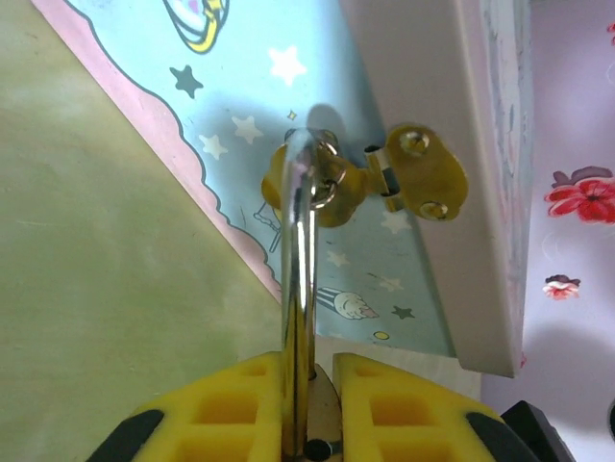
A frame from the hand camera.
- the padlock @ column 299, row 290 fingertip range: 40 mm
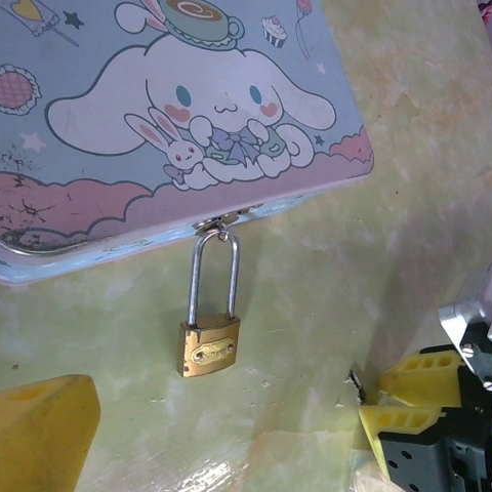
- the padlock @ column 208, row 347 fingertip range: 108 mm
